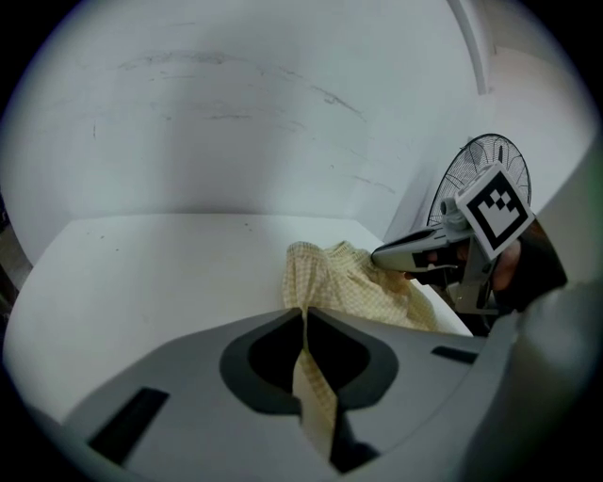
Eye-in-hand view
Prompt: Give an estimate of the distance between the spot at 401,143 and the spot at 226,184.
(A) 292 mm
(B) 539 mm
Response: B

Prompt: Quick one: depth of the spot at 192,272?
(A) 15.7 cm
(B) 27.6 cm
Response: A

